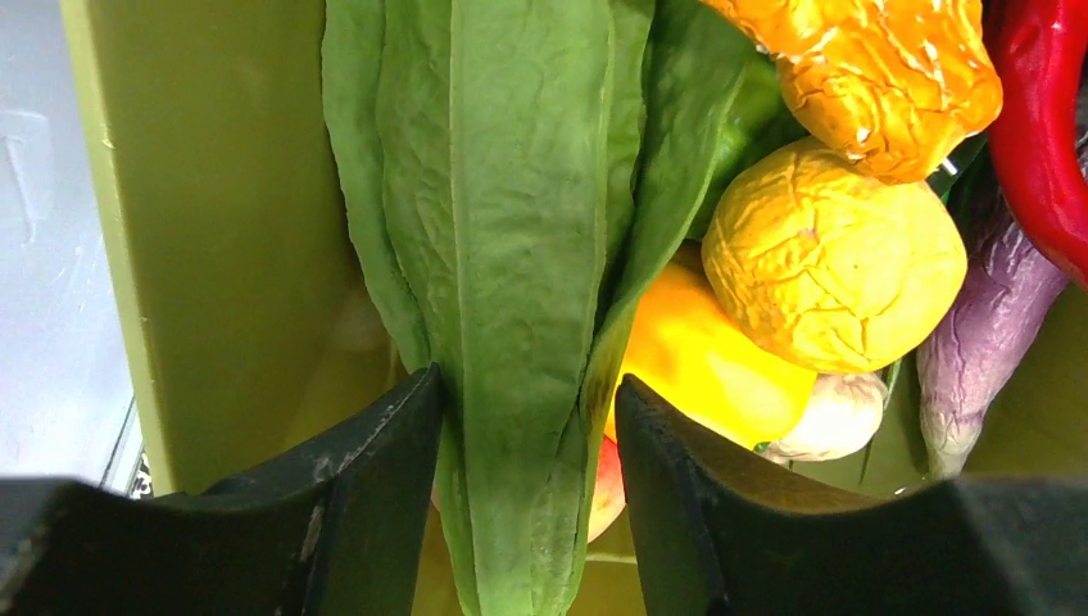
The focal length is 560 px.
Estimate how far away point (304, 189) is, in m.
0.14
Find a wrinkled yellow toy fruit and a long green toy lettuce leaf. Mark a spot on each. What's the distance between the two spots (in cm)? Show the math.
Wrinkled yellow toy fruit: pixel (826, 257), depth ~ 11.9 cm
Long green toy lettuce leaf: pixel (513, 193), depth ~ 11.1 cm
Gap in the image plane ~ 6.8 cm
Depth gap = 11.9 - 11.1 = 0.8 cm
Total distance = sqrt(gap in the image plane**2 + depth gap**2) = sqrt(6.8**2 + 0.8**2) = 6.8 cm
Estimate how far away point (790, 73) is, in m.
0.10
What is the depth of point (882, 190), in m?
0.12
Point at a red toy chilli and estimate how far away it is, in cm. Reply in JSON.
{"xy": [1045, 116], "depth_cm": 13.1}
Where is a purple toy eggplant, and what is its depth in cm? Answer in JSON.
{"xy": [988, 348], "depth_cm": 19.2}
